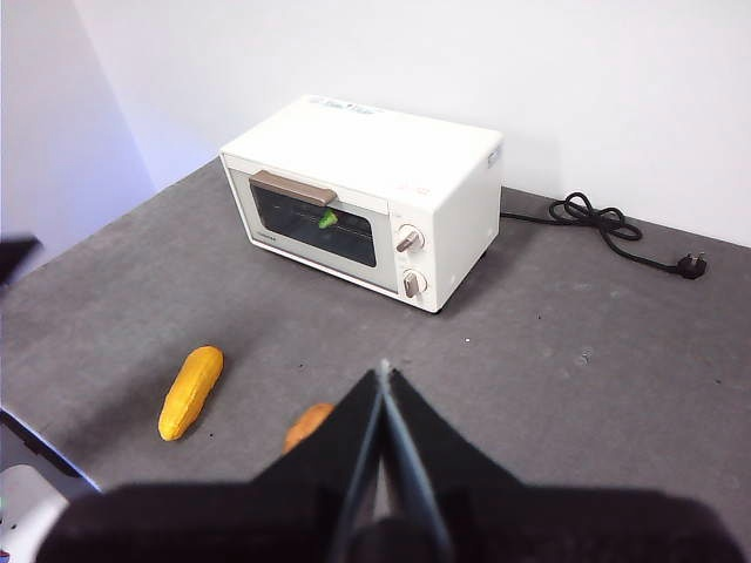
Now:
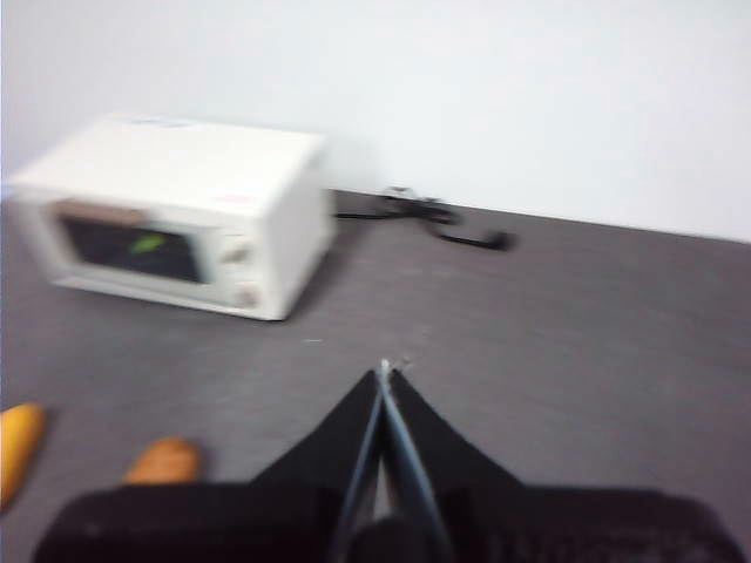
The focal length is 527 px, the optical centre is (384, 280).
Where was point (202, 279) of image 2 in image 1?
[372, 262]
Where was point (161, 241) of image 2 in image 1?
[340, 220]
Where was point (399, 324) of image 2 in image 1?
[558, 339]
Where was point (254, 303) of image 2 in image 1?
[416, 292]
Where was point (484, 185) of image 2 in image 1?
[680, 203]
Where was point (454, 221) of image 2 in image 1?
[635, 237]
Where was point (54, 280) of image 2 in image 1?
[249, 240]
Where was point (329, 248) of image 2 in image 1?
[495, 248]
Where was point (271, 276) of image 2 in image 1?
[437, 270]
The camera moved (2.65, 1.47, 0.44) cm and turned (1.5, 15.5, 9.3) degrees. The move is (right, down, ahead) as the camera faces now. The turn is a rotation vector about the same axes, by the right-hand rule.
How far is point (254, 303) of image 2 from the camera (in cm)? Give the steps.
Same point in image 1: (416, 292)
Lens distortion: small
Corrected for the turn = (416, 292) rotated by (-1.5, -15.5, -9.3) degrees = (275, 313)
Shift in x = 275 - 254 = 21 px
Pixels from centre = 275 - 384 = -109 px
Depth = (focal length * move right - pixels from centre * move ahead) / shift = (527 * 2.65 - (-109) * 0.44) / 21 = (1396.55 - (-47.96)) / 21 = 1444.51 / 21 = 68.8 cm
